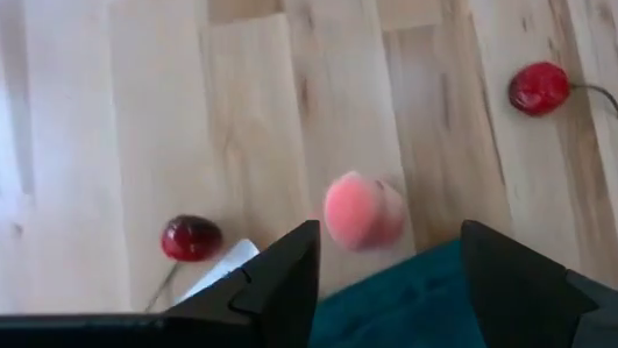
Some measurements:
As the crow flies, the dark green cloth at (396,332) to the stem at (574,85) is 14 centimetres.
